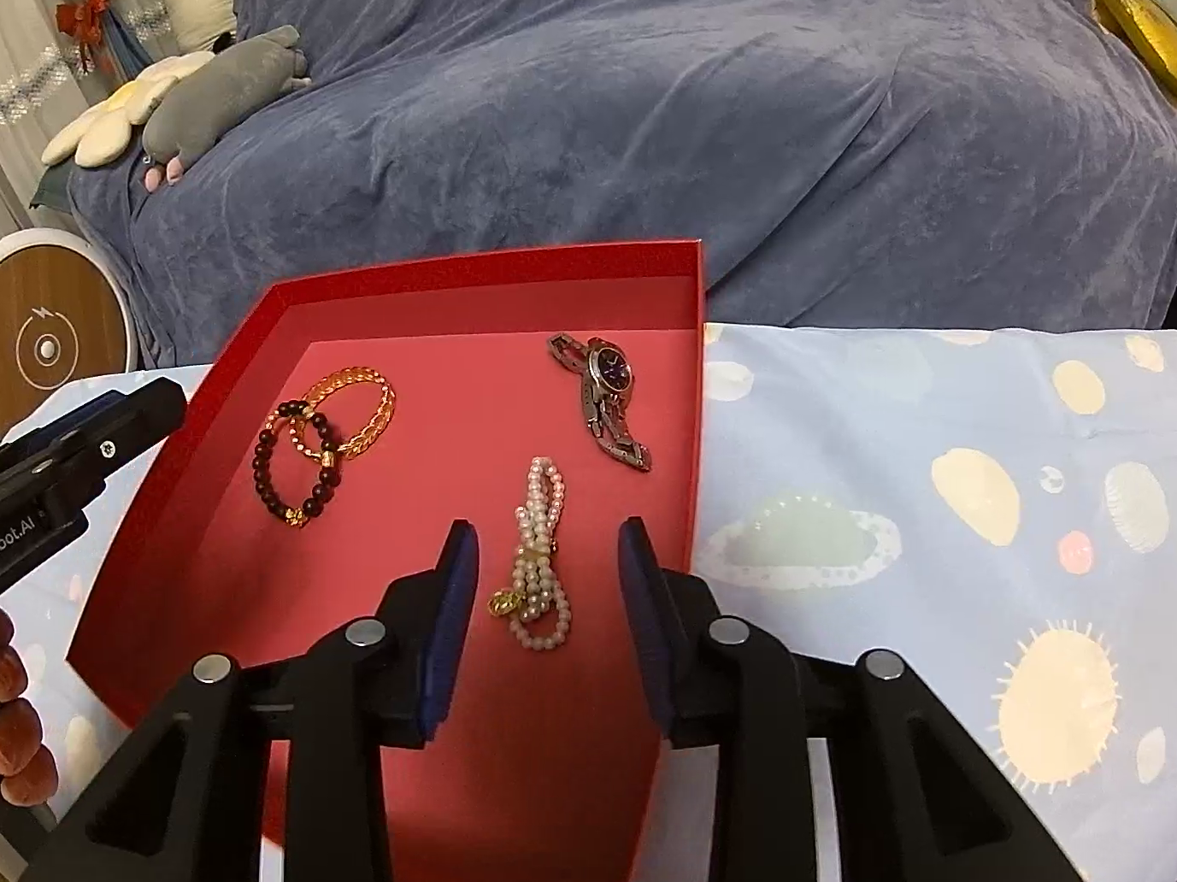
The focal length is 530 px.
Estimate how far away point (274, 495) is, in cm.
23.1
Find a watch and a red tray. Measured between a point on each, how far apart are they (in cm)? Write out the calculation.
Watch: at (603, 401), depth ≈ 21.0 cm
Red tray: at (220, 608), depth ≈ 19.7 cm
Offset in the image plane ≈ 20.0 cm
Depth offset = 21.0 − 19.7 = 1.3 cm
Straight-line distance = √(offset in the image plane² + depth offset²) = √(20.0² + 1.3²) = 20.0 cm
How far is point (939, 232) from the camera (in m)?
0.509
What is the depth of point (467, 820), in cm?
12.4
